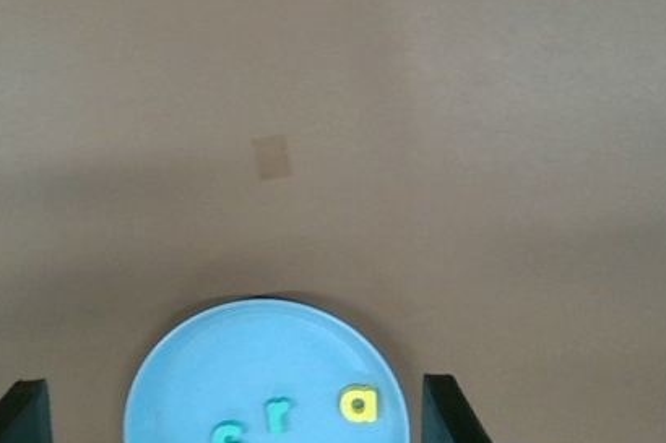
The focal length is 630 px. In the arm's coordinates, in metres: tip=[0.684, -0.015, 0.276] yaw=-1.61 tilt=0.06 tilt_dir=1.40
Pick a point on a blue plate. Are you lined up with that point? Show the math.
Blue plate: pixel (265, 422)
Where the gripper would land: (288, 209)
Offset right in the image ≈ -0.020 m
Offset up in the image ≈ -0.156 m
Image right, in the arm's axes = (cos(yaw), sin(yaw)) = (cos(-1.61), sin(-1.61)) = (-0.039, -0.999)
Image up, in the arm's axes = (-sin(yaw), cos(yaw)) = (0.999, -0.039)
Move = offset right · image right + offset up · image up = -0.020 · (-0.039, -0.999) + (-0.156) · (0.999, -0.039) = (-0.155, 0.026) m
Goal = tip + move = (0.684, -0.015) + (-0.155, 0.026) = (0.529, 0.011) m
Distance to move = √((-0.155)² + 0.026²) = 0.157 m
Lined up (within 0.02 m)? 0.157 ≥ 0.02, so no
